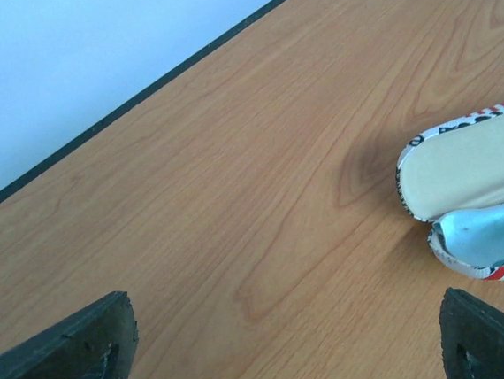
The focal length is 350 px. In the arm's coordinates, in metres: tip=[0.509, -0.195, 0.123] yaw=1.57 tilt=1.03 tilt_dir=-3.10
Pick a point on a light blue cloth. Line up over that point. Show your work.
Light blue cloth: pixel (496, 235)
Going straight down, the gripper lands at: (302, 365)
Offset right in the image ≈ 0.115 m
Offset up in the image ≈ 0.063 m
Image right, in the arm's axes = (cos(yaw), sin(yaw)) = (cos(1.57), sin(1.57)) = (0.001, 1.000)
Image up, in the arm's axes = (-sin(yaw), cos(yaw)) = (-1.000, 0.001)
Move = offset right × image right + offset up × image up = 0.115 × (0.001, 1.000) + 0.063 × (-1.000, 0.001) = (-0.063, 0.115) m
New position = tip + move = (0.509, -0.195) + (-0.063, 0.115) = (0.446, -0.080) m
Length of the move = √((-0.063)² + 0.115²) = 0.131 m
Lined up already (within 0.02 m)? 0.131 ≥ 0.02, so no
